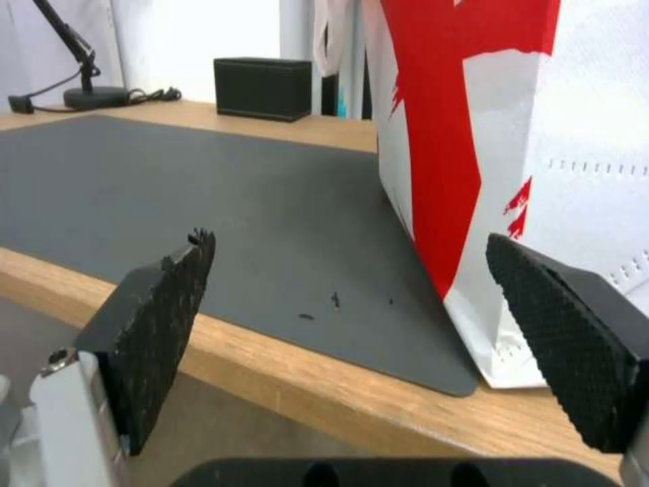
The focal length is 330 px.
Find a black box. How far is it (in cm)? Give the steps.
Pixel: (260, 88)
Endpoints: (216, 89), (311, 89)
Size in pixels = 311 − 216 = 95 px
True size ≈ 22.5 cm
Depth = focal length × true size / size in pixels = 330 × 22.5 / 95 = 78.2 cm
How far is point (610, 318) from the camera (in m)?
0.08
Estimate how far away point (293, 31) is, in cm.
88.0
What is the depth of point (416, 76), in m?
0.21
